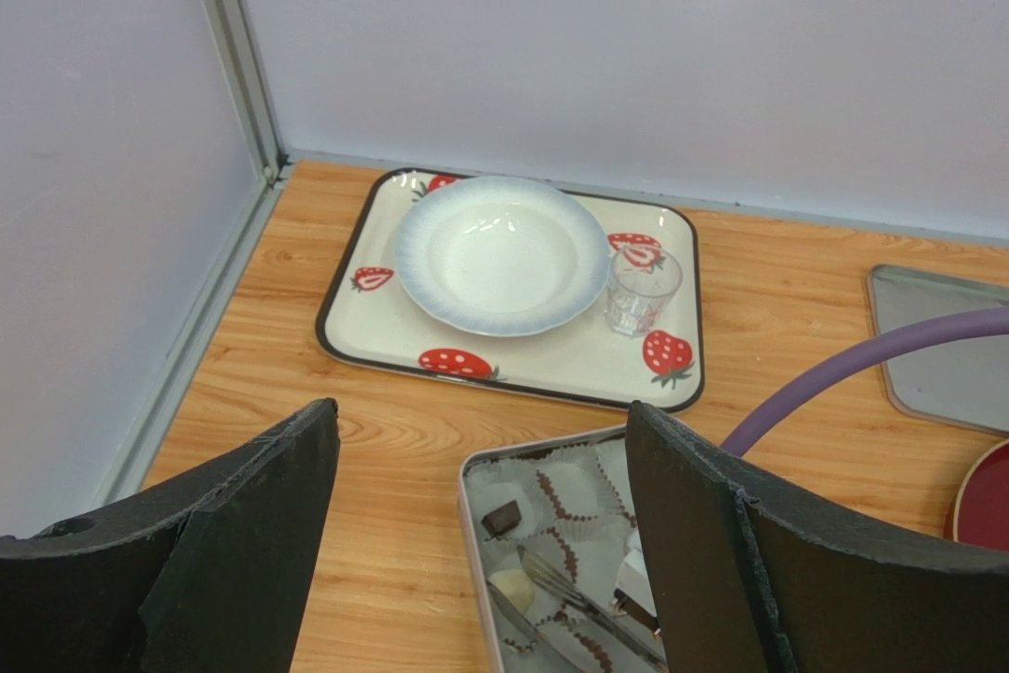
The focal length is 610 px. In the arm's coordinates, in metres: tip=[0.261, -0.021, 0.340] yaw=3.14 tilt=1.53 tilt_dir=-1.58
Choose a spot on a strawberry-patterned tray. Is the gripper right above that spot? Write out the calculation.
Strawberry-patterned tray: pixel (574, 363)
Where the gripper would land: (460, 663)
Offset right in the image ≈ 0.097 m
Offset up in the image ≈ 0.248 m
Image right, in the arm's axes = (cos(yaw), sin(yaw)) = (cos(3.14), sin(3.14)) = (-1.000, 0.002)
Image up, in the arm's axes = (-sin(yaw), cos(yaw)) = (-0.002, -1.000)
Move = offset right * image right + offset up * image up = 0.097 * (-1.000, 0.002) + 0.248 * (-0.002, -1.000) = (-0.097, -0.248) m
Goal = tip + move = (0.261, -0.021) + (-0.097, -0.248) = (0.164, -0.269) m
Length of the move = sqrt((-0.097)^2 + (-0.248)^2) = 0.266 m
Lined up (within 0.02 m)? 0.266 >= 0.02, so no
